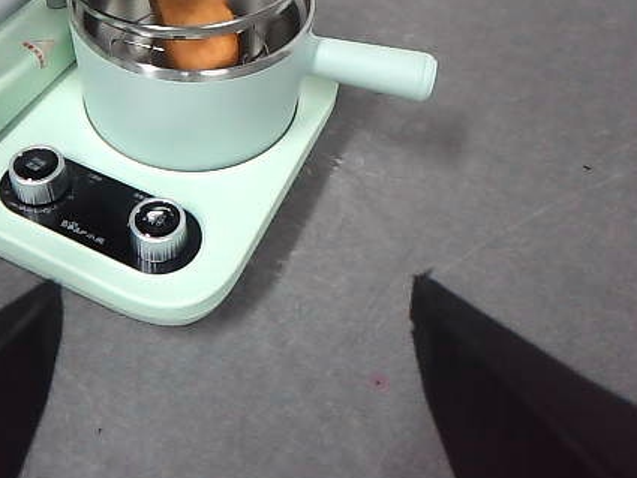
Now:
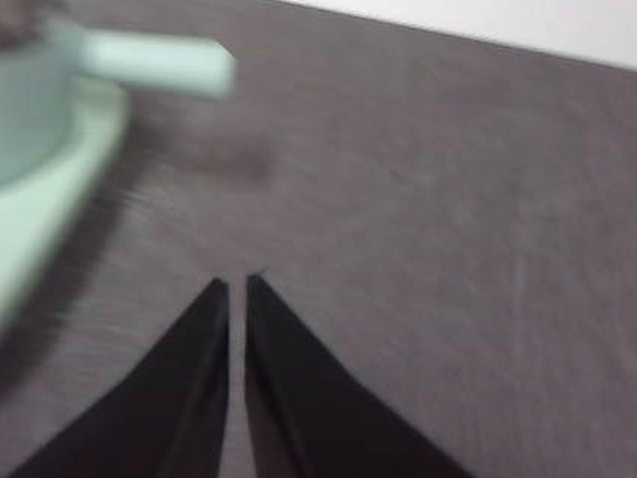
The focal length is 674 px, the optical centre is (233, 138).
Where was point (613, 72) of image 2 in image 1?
out of view
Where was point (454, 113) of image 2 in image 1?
out of view
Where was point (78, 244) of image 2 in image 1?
[292, 201]
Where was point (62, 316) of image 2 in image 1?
[280, 262]
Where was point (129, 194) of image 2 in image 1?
[335, 160]
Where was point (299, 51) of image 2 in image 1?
[509, 18]
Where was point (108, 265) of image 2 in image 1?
[315, 223]
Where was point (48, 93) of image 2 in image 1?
[286, 93]
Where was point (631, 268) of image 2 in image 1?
out of view
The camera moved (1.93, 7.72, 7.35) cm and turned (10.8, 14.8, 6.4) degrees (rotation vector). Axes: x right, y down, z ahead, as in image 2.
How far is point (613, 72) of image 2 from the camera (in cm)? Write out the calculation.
Match in image 1: out of view, so can't triangulate
Depth by eye: about 70.5 cm
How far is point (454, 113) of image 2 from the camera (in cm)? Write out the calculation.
Match in image 1: out of view, so can't triangulate
Depth by eye: about 58.9 cm
